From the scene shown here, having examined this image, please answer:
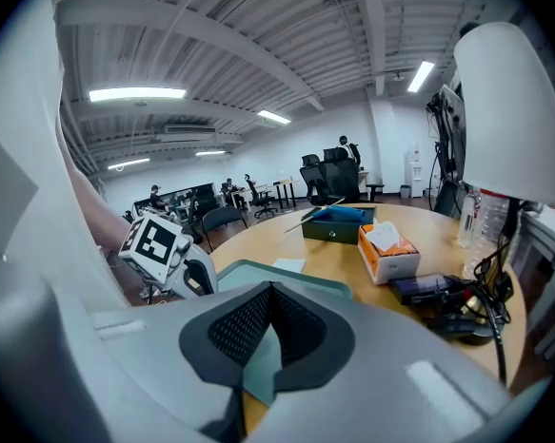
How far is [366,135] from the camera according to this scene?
10.065 ft

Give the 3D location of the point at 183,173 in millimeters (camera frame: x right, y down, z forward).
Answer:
(-3515, -1756, 4587)

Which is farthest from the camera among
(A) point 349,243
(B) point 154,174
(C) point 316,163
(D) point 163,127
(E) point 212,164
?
(E) point 212,164

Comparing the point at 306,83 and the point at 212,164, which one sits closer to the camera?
the point at 306,83

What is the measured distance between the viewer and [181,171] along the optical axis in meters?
4.532

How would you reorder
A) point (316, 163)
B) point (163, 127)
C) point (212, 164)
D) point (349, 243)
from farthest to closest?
point (212, 164) > point (163, 127) > point (316, 163) > point (349, 243)

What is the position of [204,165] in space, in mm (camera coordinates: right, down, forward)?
(-2949, -2213, 5128)

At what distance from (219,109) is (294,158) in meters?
2.545

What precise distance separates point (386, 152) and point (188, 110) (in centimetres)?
474.5

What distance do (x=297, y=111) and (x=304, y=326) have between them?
4.982 meters

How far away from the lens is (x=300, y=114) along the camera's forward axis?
3661 millimetres

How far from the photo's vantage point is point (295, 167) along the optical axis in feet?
14.151

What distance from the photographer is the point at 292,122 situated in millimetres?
3860

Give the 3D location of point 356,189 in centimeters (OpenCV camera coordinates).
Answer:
(100.8, -39.6, 166.9)

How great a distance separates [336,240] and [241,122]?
5022 millimetres

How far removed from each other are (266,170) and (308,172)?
9.287ft

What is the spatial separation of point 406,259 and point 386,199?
382.7 cm

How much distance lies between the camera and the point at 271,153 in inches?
178.98

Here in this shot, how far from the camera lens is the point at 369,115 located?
2.820m

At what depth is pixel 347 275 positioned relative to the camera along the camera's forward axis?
0.996 feet

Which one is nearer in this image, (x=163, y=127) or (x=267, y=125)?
(x=163, y=127)

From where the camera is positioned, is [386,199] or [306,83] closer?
[306,83]

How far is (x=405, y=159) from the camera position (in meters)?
2.712
